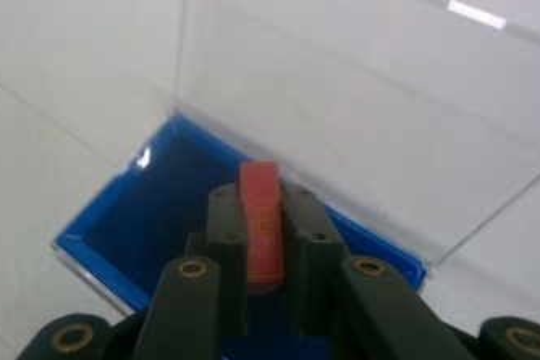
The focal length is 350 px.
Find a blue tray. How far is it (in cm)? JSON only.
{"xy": [128, 218], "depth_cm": 15.4}
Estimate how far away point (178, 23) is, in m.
0.226
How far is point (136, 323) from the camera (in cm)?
6.7
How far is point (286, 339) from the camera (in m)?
0.132
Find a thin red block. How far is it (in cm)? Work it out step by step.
Pixel: (261, 221)
Edge pixels: (259, 161), (264, 292)
Size in pixels = sqrt((264 - 259)**2 + (292 - 161)**2) = 131 px
True size ~ 3.8 cm
Distance = focal length * true size / size in pixels = 350 * 3.8 / 131 = 10.2 cm
